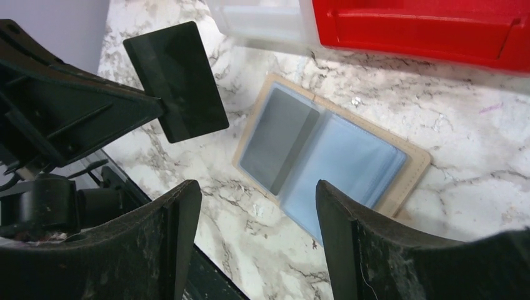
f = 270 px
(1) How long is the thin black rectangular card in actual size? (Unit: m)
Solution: Approximately 0.083 metres
